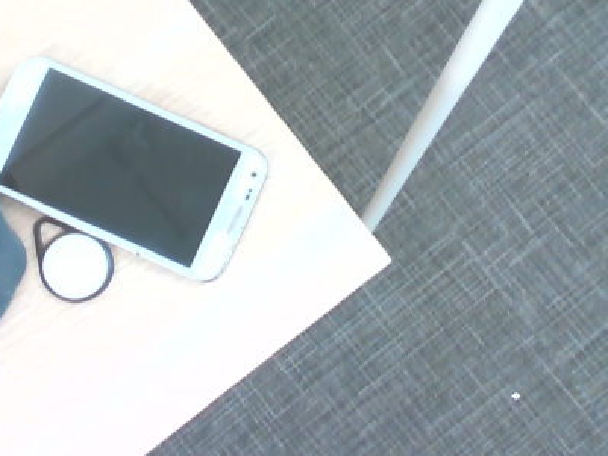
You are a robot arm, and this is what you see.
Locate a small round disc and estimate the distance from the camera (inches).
(75, 268), 19 inches
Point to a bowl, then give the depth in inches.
no bowl in this image
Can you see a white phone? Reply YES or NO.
YES
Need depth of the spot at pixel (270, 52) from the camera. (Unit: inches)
53 inches
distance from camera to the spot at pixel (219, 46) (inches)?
19 inches
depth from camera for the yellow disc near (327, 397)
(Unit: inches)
can't see any yellow disc
